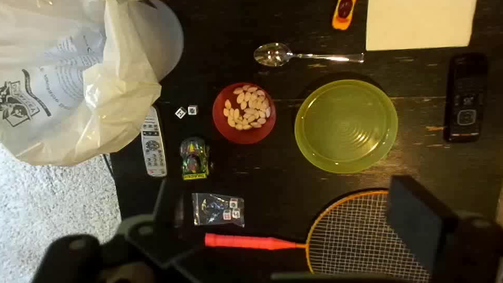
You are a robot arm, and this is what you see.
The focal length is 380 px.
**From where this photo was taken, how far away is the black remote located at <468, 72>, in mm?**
approximately 655 millimeters

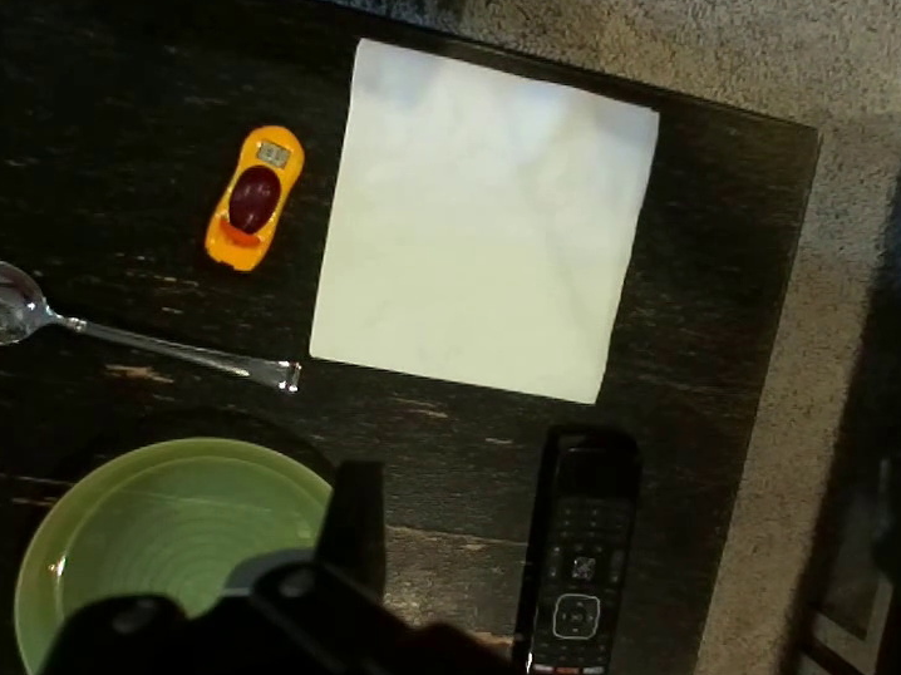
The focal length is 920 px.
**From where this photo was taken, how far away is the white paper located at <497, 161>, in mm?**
approximately 491 millimeters

